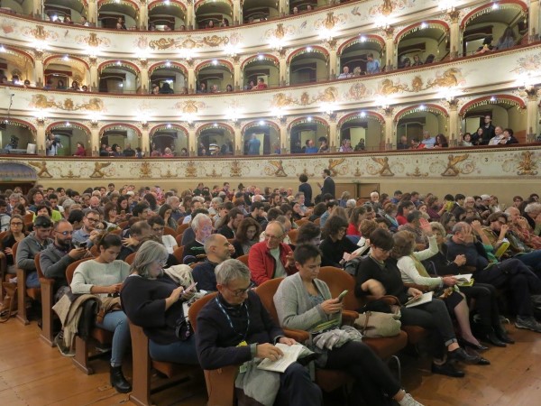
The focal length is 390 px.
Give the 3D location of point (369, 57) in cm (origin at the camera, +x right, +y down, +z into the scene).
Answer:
(447, -659, 1767)

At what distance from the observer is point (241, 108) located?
1914 centimetres

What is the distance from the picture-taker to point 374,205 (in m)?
8.80

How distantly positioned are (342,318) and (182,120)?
1839 cm

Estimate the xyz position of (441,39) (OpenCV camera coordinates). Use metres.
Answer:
(7.81, -7.48, 17.86)

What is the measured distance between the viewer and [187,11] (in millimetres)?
20734

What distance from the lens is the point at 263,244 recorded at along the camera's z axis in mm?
3920

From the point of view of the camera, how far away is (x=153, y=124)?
792 inches

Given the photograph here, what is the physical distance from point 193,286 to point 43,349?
2384 mm

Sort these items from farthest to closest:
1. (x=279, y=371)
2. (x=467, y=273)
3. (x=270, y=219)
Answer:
(x=270, y=219) > (x=467, y=273) > (x=279, y=371)

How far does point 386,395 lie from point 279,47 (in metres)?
17.9

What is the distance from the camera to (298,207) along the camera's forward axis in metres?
8.15

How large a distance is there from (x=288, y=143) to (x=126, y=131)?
32.9 feet

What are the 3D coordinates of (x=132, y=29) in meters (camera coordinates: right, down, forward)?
(-7.04, -8.83, 19.88)

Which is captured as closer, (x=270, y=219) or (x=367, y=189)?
(x=270, y=219)

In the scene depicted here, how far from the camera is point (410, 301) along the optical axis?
3738mm

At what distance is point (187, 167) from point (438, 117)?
1219 cm

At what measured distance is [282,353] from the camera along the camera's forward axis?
96.9 inches

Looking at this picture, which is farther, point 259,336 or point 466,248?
point 466,248

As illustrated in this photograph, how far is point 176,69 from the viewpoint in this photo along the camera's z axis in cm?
2264

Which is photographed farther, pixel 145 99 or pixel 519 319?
pixel 145 99

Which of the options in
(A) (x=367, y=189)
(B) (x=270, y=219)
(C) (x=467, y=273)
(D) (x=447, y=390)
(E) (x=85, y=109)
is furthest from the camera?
(E) (x=85, y=109)

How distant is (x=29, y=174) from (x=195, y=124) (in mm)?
7806
